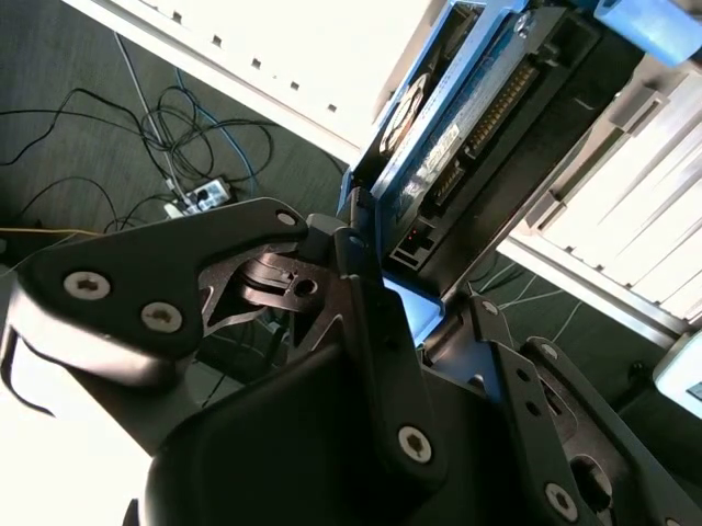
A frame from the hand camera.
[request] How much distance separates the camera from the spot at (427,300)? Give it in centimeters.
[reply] approximately 13.0 centimeters
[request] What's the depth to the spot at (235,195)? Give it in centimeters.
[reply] approximately 137.7 centimeters
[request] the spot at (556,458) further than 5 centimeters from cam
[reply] yes
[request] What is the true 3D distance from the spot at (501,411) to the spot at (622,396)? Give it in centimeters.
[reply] approximately 182.3 centimeters
